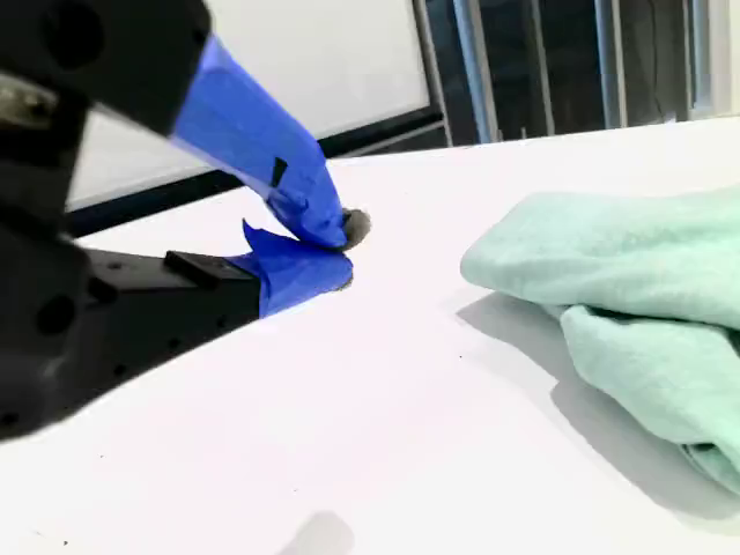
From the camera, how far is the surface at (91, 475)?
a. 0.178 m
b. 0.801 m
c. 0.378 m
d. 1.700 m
a
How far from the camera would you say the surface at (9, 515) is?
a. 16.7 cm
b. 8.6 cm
a
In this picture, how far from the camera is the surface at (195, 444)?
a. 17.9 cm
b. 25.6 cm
a
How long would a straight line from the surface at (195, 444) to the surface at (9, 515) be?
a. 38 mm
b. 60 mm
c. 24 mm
b
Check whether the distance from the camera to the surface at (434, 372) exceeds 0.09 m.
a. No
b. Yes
b
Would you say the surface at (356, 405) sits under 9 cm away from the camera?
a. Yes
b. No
b
